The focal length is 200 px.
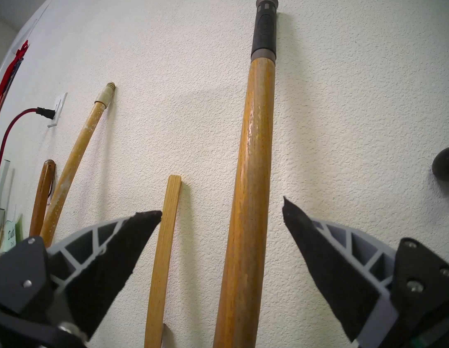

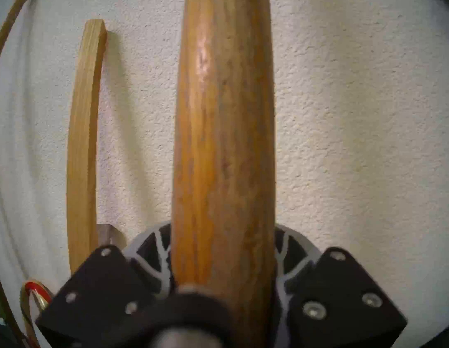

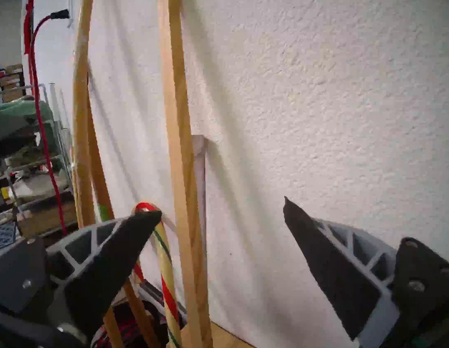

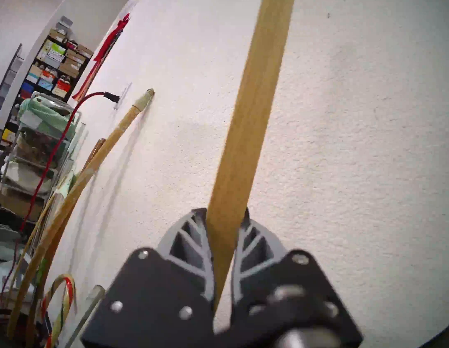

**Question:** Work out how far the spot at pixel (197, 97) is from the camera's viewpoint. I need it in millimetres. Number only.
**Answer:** 386

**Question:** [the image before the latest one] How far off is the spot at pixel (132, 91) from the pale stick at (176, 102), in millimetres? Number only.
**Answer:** 208

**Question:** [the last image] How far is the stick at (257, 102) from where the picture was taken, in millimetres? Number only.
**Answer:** 103

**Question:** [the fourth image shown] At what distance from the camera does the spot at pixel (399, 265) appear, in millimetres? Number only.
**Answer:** 138

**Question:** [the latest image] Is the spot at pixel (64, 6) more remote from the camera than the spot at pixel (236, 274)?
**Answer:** Yes.

